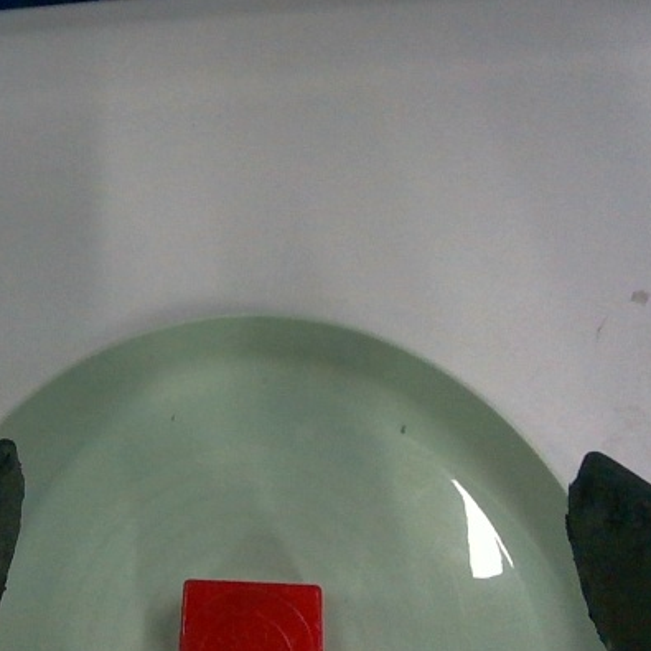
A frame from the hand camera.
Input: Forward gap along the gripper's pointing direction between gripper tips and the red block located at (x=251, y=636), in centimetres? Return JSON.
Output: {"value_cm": 1.8}
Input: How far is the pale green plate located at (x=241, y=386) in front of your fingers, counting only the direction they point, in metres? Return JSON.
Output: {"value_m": 0.091}
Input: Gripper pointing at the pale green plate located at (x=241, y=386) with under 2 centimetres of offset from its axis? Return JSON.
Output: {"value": false}
